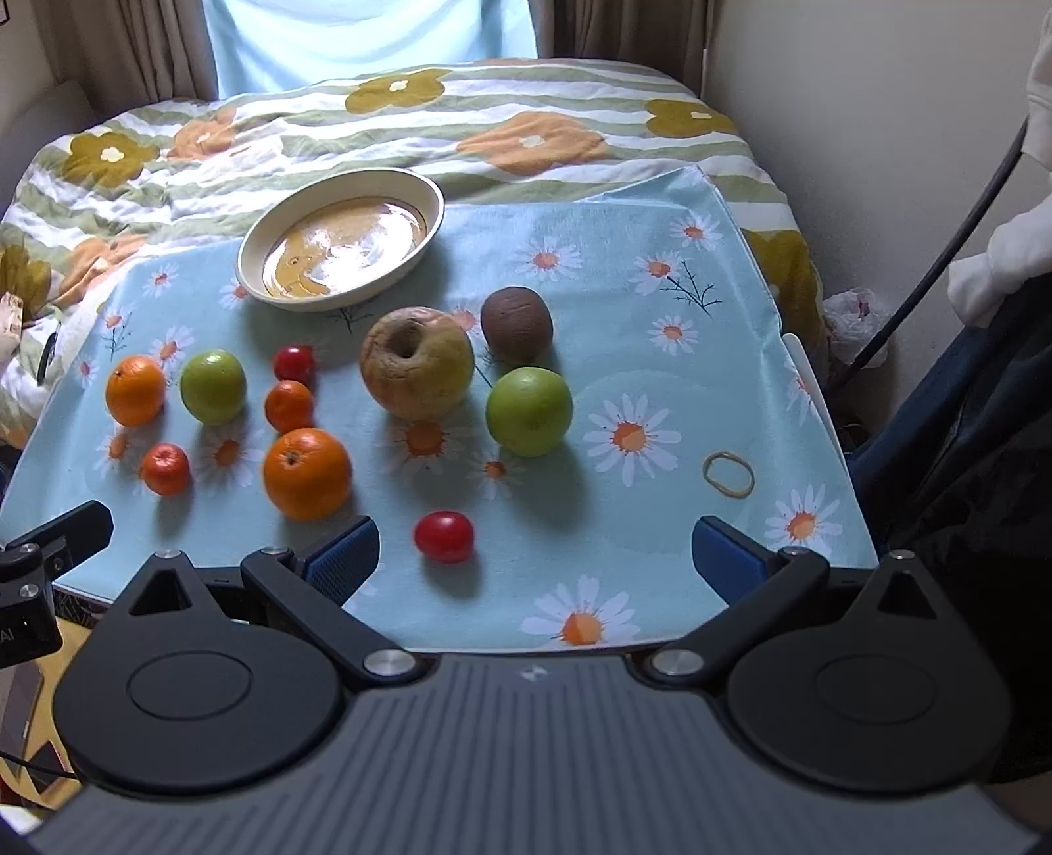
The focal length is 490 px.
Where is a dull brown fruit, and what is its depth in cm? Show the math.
Position in the image: (516, 323)
Endpoints: (483, 335), (552, 323)
Apparent size = sqrt((552 - 483)^2 + (335 - 323)^2) = 70 px
Real size: about 4.8 cm
Depth = focal length * real size / apparent size = 490 * 4.8 / 70 = 33.6 cm
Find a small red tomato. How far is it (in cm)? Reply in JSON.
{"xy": [294, 364], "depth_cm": 32.6}
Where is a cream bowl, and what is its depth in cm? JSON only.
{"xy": [421, 191], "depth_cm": 43.1}
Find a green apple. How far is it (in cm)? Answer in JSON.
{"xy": [213, 385], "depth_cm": 29.3}
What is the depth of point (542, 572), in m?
0.268
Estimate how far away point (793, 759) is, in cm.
3.5
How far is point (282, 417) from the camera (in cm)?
30.0
